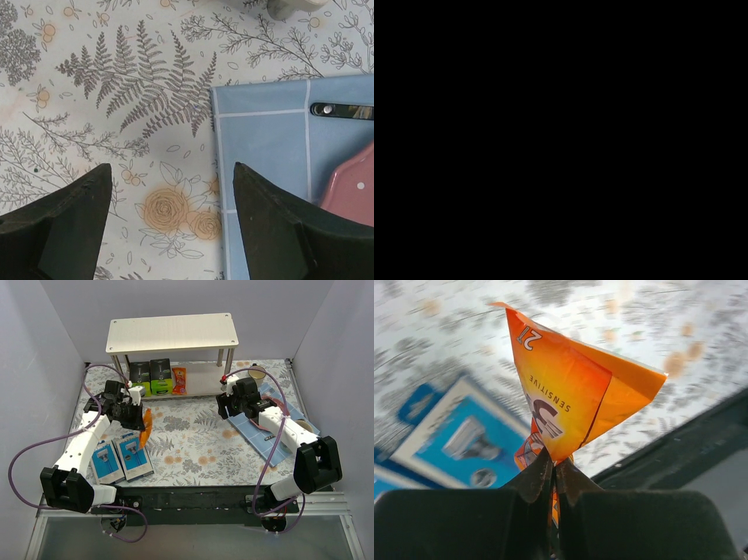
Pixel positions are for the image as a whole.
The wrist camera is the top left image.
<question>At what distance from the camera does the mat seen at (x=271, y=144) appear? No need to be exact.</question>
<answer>From where the picture was taken, the mat seen at (x=271, y=144) is about 263 millimetres away.</answer>
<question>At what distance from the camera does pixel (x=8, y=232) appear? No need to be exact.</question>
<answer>From where the picture was taken, pixel (x=8, y=232) is about 62 millimetres away.</answer>
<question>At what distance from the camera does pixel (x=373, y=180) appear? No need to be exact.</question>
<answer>From where the picture was taken, pixel (x=373, y=180) is about 257 millimetres away.</answer>
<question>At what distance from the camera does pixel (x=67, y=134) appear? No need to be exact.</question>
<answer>From where the picture was taken, pixel (x=67, y=134) is about 266 millimetres away.</answer>
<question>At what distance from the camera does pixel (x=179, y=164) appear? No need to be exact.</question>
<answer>From where the picture was taken, pixel (x=179, y=164) is about 270 millimetres away.</answer>
